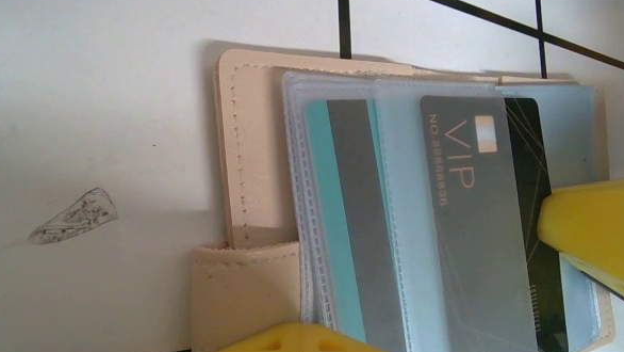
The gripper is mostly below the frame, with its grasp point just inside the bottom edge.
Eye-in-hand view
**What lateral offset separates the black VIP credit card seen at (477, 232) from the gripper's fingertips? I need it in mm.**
right: 50 mm

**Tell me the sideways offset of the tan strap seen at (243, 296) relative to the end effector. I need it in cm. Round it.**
left: 1 cm

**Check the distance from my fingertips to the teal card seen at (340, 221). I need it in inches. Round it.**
1 in

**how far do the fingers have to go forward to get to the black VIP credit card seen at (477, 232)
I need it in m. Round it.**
0.03 m

